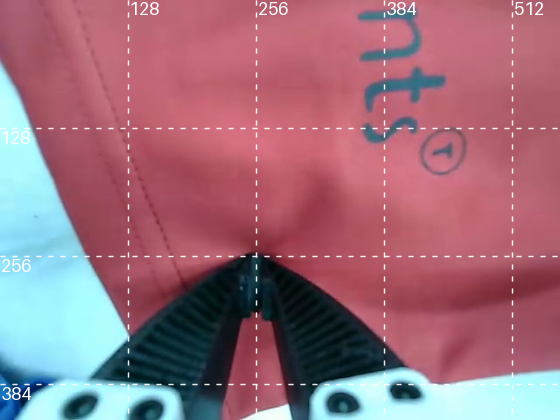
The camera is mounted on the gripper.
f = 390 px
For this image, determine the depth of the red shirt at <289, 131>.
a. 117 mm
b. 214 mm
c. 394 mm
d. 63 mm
a
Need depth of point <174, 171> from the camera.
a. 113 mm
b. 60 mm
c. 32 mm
a
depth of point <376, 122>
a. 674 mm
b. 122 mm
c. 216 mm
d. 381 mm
b
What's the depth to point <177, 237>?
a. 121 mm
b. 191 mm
a
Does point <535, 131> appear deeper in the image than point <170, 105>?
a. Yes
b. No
a
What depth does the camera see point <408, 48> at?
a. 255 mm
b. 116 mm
b
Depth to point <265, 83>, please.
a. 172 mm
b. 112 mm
b
